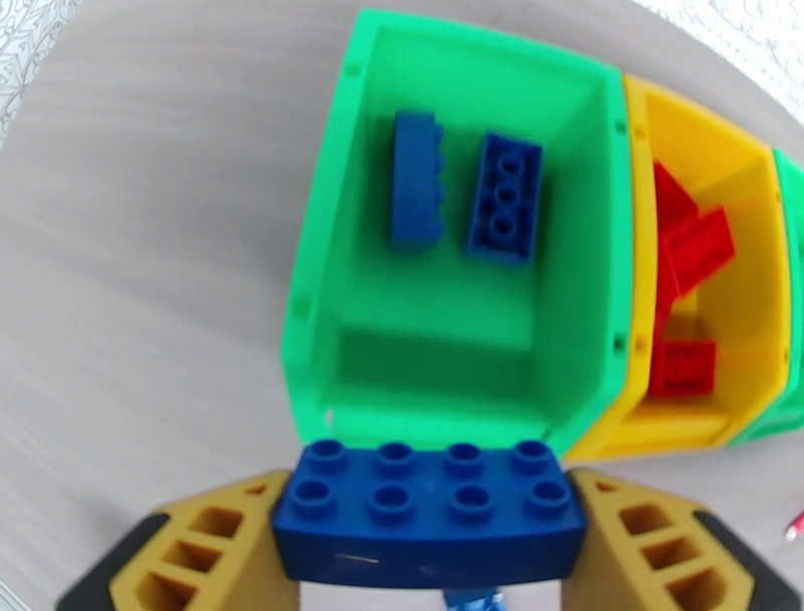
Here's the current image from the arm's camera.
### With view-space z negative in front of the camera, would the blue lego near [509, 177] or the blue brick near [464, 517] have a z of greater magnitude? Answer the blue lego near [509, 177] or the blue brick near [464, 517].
The blue lego

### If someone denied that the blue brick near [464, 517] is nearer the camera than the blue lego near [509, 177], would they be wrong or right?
Wrong

